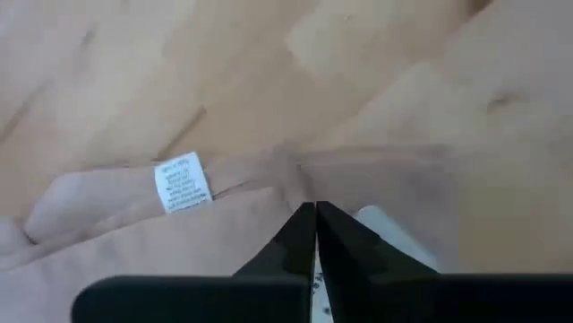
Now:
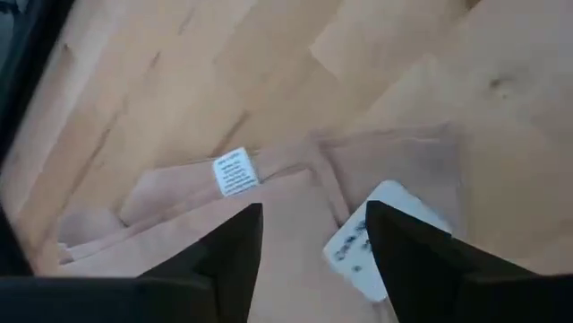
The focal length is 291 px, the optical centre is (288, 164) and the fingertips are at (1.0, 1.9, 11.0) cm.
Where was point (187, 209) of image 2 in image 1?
[116, 226]
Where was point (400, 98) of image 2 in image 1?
[389, 109]
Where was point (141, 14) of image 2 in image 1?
out of view
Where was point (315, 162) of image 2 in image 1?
[283, 179]
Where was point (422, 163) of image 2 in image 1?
[409, 188]
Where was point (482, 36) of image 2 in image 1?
[485, 48]
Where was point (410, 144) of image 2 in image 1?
[396, 164]
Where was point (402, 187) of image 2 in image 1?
[386, 214]
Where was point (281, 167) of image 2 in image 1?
[241, 180]
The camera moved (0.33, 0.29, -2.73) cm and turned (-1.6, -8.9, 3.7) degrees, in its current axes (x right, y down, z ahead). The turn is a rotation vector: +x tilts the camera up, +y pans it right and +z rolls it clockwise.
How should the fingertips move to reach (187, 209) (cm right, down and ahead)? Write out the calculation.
In image 1: (116, 226)
Lens distortion: small
Corrected for the turn = (116, 226) rotated by (1.6, 8.9, -3.7) degrees = (177, 222)
Parallax in y = 222 - 209 = 13 px
Pixels from centre = 222 - 164 = 58 px
Depth = (focal length * move down - pixels from centre * move ahead) / parallax = (291 * 0.29 - 58 * (-2.73)) / 13 = (84.39 - (-158.34)) / 13 = 242.73 / 13 = 18.7 cm
Right of the camera = (x - centre x) * depth / focal length = (187 - 288) * 18.7 / 291 = -6.5 cm
Down from the camera = (y - centre y) * depth / focal length = (209 - 164) * 18.7 / 291 = 2.9 cm
From the fingertips = (right, down, depth) - fingertips = (-6.5, 2.9, 18.7) - (1.0, 1.9, 11.0) = (-7.5, 1.0, 7.7) cm
Would closing now pinch that exact spot? no
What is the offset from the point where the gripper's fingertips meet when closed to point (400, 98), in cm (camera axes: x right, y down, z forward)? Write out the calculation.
In image 1: (389, 109)
Lens distortion: small
Corrected for the turn = (389, 109) rotated by (1.6, 8.9, -3.7) degrees = (439, 88)
Parallax in x = 439 - 400 = 39 px
Pixels from centre = 439 - 288 = 151 px
Depth = (focal length * move right - pixels from centre * move ahead) / parallax = (291 * 0.33 - 151 * (-2.73)) / 39 = (96.03 - (-412.23)) / 39 = 508.26 / 39 = 13.0 cm
Right of the camera = (x - centre x) * depth / focal length = (400 - 288) * 13.0 / 291 = 5.0 cm
Down from the camera = (y - centre y) * depth / focal length = (98 - 164) * 13.0 / 291 = -2.9 cm
From the fingertips = (right, down, depth) - fingertips = (5.0, -2.9, 13.0) - (1.0, 1.9, 11.0) = (4.0, -4.8, 2.0) cm
Would closing now pinch that exact spot? no
